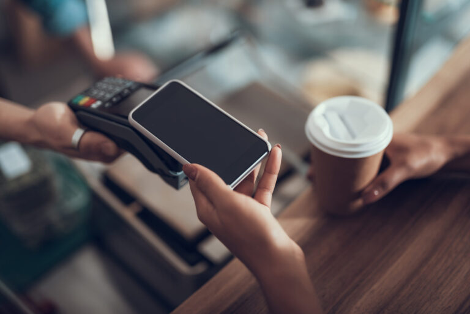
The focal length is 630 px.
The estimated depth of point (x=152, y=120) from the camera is 63.5cm.
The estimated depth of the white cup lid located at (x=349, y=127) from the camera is 65.6cm.
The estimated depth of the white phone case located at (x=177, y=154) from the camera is 60.9cm.
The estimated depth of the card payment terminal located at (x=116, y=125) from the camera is 66.4cm.
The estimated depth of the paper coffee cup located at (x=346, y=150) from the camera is 61.9cm.
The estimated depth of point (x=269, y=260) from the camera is 55.1cm.
